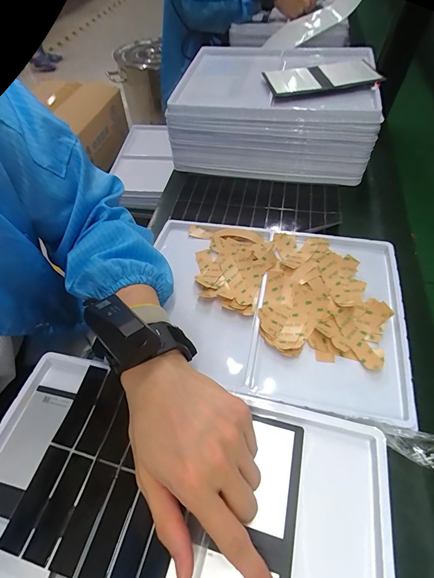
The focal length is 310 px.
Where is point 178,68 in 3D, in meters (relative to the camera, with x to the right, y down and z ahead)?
(-0.151, -0.854, 1.191)

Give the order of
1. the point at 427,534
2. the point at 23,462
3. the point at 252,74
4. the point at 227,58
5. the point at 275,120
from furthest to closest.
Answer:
the point at 227,58, the point at 252,74, the point at 275,120, the point at 23,462, the point at 427,534

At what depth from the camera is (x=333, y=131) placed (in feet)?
1.465

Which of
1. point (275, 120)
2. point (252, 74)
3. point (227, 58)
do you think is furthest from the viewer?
point (227, 58)

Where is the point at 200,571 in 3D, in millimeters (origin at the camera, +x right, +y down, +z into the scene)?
(-11, 195, 212)

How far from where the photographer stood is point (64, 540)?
0.739ft

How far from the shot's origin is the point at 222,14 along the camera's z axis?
990mm

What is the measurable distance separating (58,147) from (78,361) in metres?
0.216

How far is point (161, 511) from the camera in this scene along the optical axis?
20.6cm

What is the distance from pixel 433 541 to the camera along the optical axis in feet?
0.804

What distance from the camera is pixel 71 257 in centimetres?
32.3

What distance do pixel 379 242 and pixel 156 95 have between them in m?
1.833

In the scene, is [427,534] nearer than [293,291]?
Yes

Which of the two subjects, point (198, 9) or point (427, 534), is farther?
point (198, 9)

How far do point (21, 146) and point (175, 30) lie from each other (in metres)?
1.130

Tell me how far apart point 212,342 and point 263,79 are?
1.548 ft

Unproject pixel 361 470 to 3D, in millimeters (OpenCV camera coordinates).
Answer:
(116, 146, 249)

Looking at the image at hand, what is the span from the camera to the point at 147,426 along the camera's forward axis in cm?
22.2

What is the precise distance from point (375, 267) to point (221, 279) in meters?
0.212

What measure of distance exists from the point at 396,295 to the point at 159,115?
184.1 centimetres

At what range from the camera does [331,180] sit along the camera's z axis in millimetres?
509

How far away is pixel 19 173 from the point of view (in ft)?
0.907

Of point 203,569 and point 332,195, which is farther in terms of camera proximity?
point 332,195
